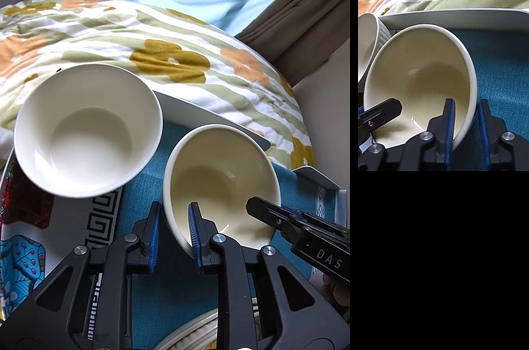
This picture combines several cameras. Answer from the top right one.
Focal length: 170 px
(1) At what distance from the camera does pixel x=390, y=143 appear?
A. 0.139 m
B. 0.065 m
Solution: A
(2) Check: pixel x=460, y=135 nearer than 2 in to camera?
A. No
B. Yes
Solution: A
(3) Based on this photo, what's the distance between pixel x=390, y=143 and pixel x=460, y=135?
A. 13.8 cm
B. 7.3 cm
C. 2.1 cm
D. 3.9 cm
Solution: B
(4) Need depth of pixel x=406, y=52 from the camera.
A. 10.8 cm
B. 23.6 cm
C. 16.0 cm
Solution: C
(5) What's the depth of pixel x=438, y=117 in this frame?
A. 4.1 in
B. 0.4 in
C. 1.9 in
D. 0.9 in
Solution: A
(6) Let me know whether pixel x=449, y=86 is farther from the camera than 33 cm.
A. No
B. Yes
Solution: A
